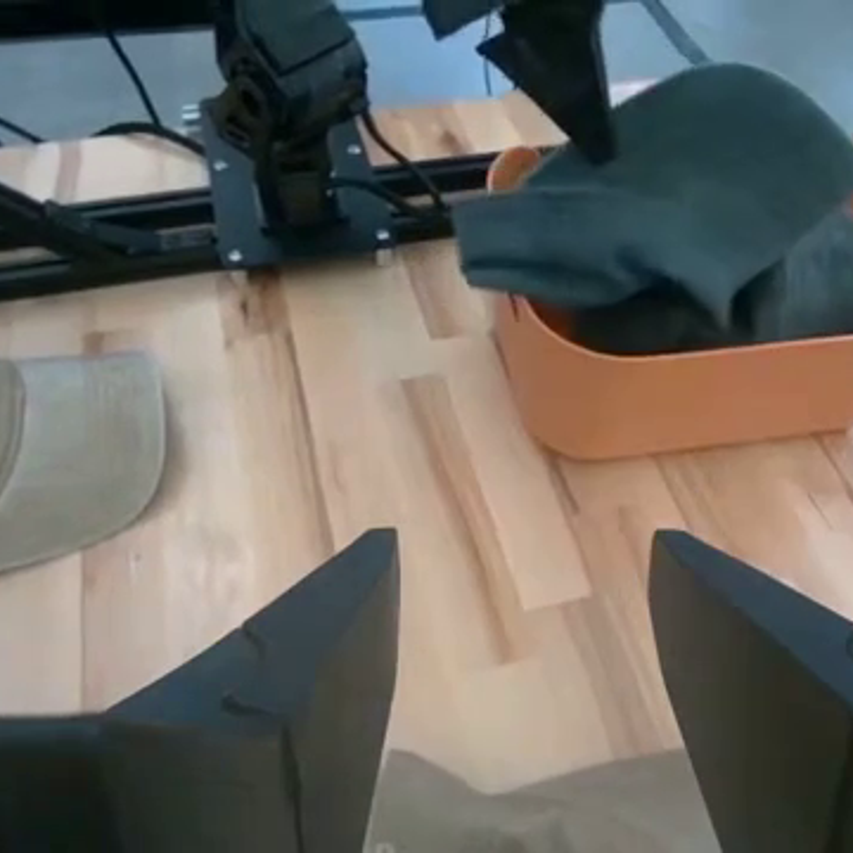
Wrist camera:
Prompt: sideways move needed to align with the tan hat at 5,451?
A. 25.4 cm to the right B. 25.4 cm to the left
Response: B

Prompt: If we only count the gripper's forward direction, how far is the tan hat at 5,451 from the fingertips?
A. 18.6 cm B. 28.2 cm
Response: B

Prompt: Is the orange bin at 612,406 left or right of the gripper, and by how much?
A. 7.3 cm to the right B. 7.3 cm to the left
Response: A

Prompt: Along the approach direction, how far is the orange bin at 612,406 past the fingertips?
A. 53.7 cm B. 30.7 cm C. 17.6 cm D. 10.0 cm
Response: B

